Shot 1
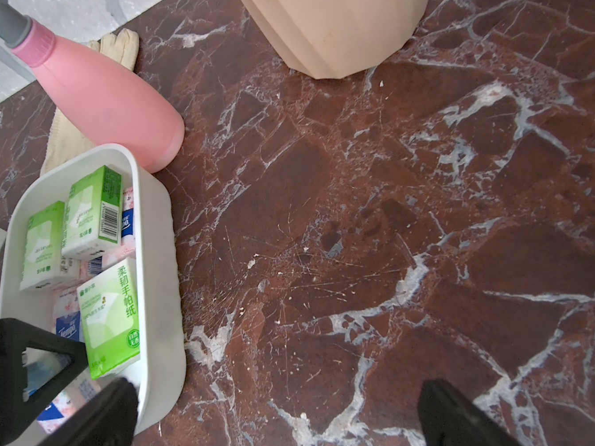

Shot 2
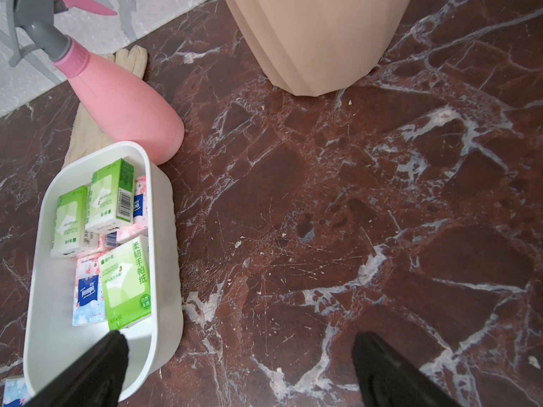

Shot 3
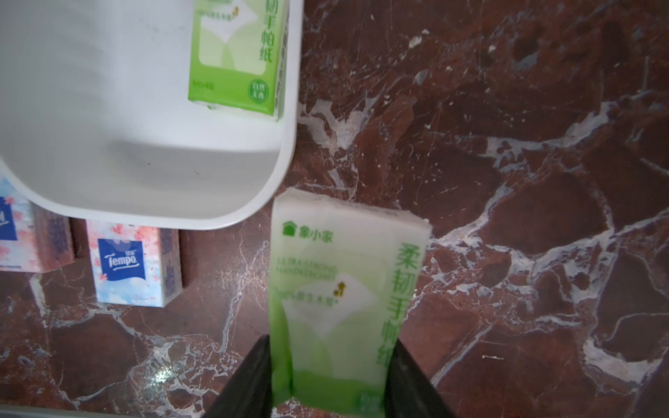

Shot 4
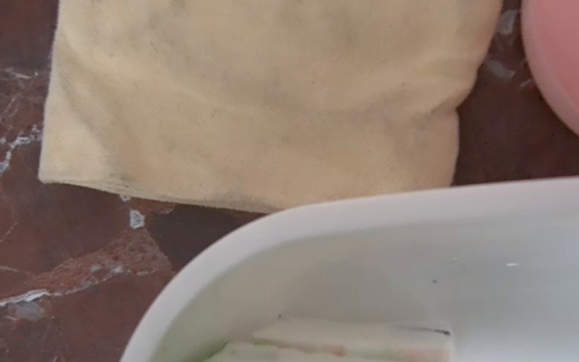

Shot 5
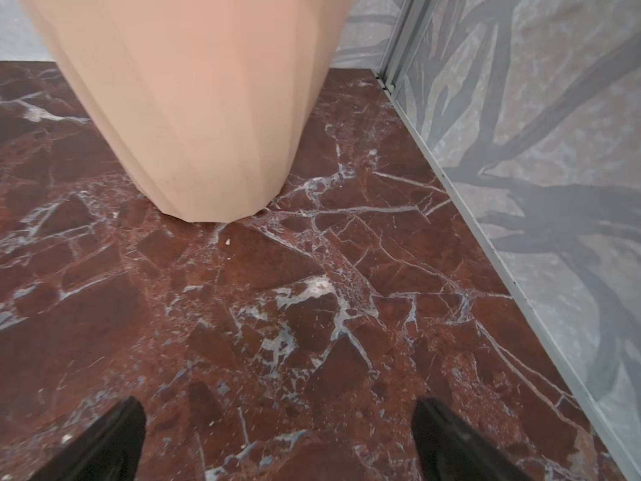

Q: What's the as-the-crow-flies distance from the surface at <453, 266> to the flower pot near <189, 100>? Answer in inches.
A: Just about 10.2 inches.
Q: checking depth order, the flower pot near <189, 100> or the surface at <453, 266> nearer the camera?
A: The flower pot near <189, 100> is the nearer one.
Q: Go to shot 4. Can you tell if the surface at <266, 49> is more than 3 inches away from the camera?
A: Yes.
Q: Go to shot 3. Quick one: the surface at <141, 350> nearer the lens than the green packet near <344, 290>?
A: No.
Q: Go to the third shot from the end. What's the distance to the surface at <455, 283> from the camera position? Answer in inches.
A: Roughly 7.4 inches from the viewpoint.
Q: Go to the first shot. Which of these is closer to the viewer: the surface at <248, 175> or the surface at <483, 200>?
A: The surface at <483, 200> is closest.
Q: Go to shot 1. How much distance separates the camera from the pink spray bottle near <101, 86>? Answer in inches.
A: It's about 9.9 inches away.
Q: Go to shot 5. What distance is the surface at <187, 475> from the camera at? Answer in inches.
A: Roughly 6.1 inches from the viewpoint.
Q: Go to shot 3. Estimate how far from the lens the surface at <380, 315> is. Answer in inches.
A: 3.1 inches or so.
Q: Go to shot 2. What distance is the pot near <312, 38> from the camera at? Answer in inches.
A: Estimated at 8.3 inches.
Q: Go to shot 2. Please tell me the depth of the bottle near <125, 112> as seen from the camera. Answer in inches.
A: I'd say 9.7 inches.
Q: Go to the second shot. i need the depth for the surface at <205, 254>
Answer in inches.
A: The camera is 10.7 inches from the surface at <205, 254>.
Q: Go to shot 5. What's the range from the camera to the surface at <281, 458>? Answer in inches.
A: I'd estimate 6.8 inches.
